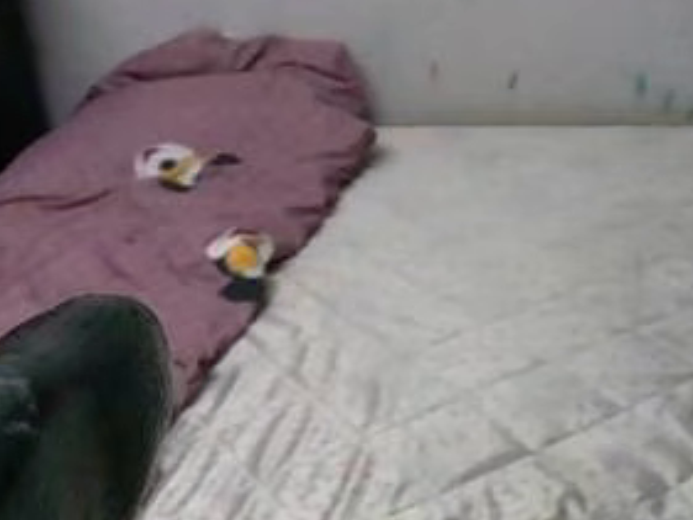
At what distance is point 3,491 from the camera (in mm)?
68

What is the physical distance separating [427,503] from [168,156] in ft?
2.46

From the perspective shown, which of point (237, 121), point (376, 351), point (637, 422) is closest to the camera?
point (637, 422)

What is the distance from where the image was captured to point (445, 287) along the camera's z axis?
1023 mm

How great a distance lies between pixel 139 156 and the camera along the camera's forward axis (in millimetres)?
1342

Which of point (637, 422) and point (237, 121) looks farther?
point (237, 121)

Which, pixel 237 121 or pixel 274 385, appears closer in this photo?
pixel 274 385

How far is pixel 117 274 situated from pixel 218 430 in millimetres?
301

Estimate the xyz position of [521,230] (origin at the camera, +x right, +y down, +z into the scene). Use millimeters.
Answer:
(198, -33, 1127)

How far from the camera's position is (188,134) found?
137.4cm

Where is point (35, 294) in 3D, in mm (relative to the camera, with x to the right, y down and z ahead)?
(-318, 36, 1061)

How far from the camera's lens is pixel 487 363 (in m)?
0.88

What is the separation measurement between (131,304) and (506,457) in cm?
69.0

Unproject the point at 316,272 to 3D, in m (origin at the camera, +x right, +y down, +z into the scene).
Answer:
(-0.031, 0.014, 1.086)

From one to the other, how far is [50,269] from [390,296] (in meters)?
0.38

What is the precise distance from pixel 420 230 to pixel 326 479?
452 millimetres

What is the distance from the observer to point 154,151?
1.35 meters

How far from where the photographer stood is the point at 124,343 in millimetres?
94

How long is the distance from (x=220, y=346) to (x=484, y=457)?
30.2 cm

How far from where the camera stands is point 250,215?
117.1 cm

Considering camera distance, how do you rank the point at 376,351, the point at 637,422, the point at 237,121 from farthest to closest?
1. the point at 237,121
2. the point at 376,351
3. the point at 637,422

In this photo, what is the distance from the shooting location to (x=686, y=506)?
2.249 ft
